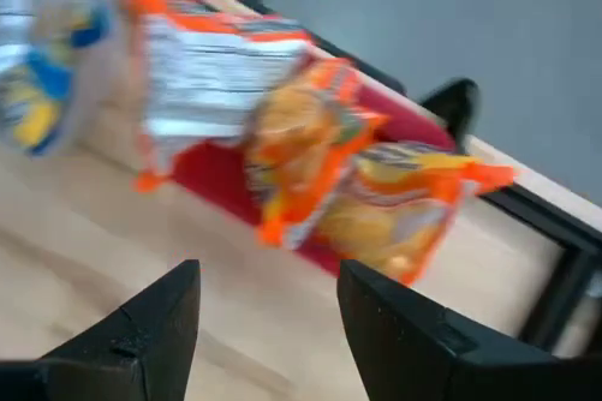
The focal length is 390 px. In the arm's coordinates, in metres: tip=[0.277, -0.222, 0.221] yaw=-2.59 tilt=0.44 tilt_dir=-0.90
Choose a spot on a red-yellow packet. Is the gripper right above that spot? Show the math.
Red-yellow packet: at (407, 186)
Going straight down, the gripper lands at: (274, 261)
Gap right in the image ≈ 0.074 m
Gap up in the image ≈ 0.046 m
Image right, in the arm's axes = (cos(yaw), sin(yaw)) = (cos(-2.59), sin(-2.59)) = (-0.852, -0.524)
Image up, in the arm's axes = (-sin(yaw), cos(yaw)) = (0.524, -0.852)
Move = gap right * image right + gap up * image up = 0.074 * (-0.852, -0.524) + 0.046 * (0.524, -0.852) = (-0.039, -0.078) m
New position = tip + move = (0.277, -0.222) + (-0.039, -0.078) = (0.238, -0.300) m
Length of the move = sqrt((-0.039)^2 + (-0.078)^2) = 0.087 m
Lined up (within 0.02 m)? 0.087 >= 0.02, so no
